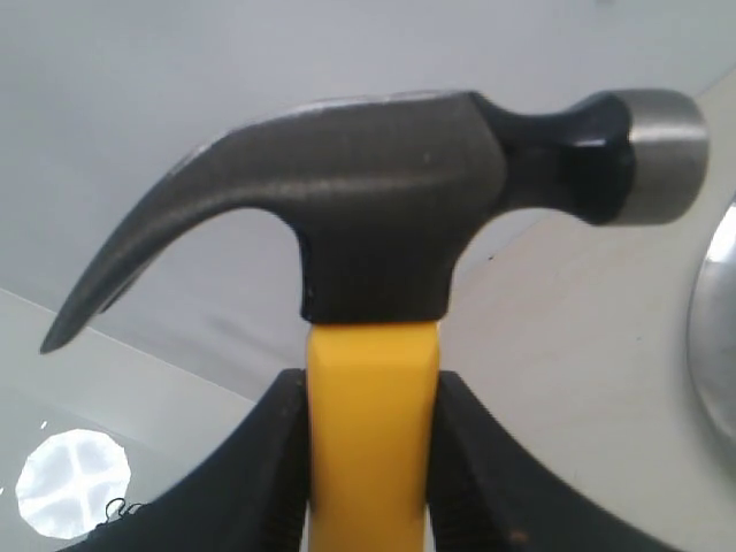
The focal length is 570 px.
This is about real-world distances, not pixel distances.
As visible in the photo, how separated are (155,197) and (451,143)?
1.83 inches

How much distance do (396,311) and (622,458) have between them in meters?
0.35

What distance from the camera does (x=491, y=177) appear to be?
0.278 ft

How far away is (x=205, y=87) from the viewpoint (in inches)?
22.37

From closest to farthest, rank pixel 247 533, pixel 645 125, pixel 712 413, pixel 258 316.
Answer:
pixel 247 533 → pixel 645 125 → pixel 712 413 → pixel 258 316

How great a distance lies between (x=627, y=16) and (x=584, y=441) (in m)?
0.32

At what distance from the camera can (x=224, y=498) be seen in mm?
71

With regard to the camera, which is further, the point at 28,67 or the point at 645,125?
the point at 28,67

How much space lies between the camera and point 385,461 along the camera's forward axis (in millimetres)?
97

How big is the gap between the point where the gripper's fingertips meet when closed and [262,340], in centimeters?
80.1

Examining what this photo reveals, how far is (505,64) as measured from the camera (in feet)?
1.55

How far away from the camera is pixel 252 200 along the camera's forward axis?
0.09 meters

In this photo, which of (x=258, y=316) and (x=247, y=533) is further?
(x=258, y=316)

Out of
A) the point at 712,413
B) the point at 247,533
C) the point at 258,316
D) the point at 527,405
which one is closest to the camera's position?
the point at 247,533

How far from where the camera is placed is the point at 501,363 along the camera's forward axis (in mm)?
624

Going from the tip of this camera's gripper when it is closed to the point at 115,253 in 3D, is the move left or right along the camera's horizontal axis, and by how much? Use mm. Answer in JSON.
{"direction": "left", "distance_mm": 41}

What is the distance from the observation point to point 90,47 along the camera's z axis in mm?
567

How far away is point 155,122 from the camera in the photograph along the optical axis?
616 mm

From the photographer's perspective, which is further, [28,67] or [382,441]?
[28,67]

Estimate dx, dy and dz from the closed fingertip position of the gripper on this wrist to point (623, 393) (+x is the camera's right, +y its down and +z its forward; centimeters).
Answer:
(18.4, 6.8, 28.8)

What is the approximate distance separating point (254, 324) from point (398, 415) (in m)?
0.80

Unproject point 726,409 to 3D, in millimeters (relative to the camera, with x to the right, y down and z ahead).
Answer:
(194, 84, 308)

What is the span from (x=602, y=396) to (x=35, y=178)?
69.5 centimetres

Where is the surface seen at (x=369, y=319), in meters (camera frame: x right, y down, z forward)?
(0.001, 0.011, 0.095)

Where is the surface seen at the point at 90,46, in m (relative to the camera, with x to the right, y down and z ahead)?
(-0.273, -0.206, 0.565)

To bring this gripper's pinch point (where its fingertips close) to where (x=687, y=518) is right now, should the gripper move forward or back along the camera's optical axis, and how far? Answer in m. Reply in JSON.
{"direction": "forward", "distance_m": 0.188}

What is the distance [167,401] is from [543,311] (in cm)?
66.5
